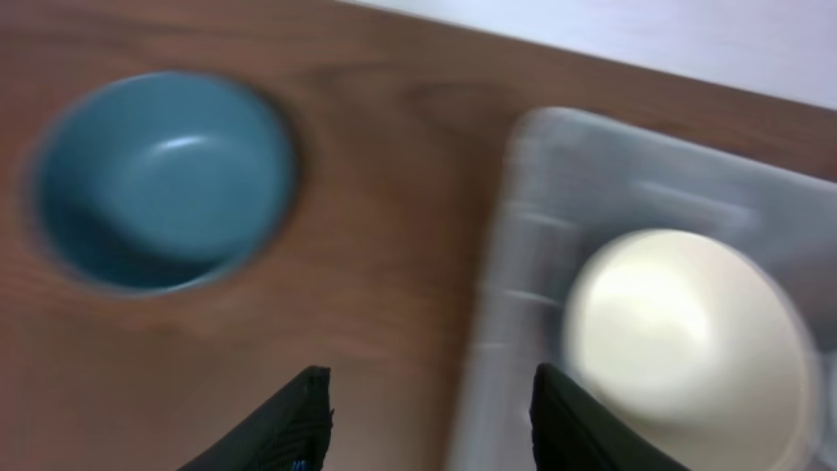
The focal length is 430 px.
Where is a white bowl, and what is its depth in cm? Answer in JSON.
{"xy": [689, 353], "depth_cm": 32.7}
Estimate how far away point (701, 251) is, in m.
0.301
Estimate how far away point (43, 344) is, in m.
0.310
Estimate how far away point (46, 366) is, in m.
0.305
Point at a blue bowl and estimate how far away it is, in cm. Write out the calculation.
Position in the image: (166, 172)
Edge pixels: (165, 72), (165, 291)
Apparent size = 291 − 72 = 219 px
Actual size ≈ 16.5 cm
Depth = focal length × actual size / apparent size = 430 × 16.5 / 219 = 32.4 cm
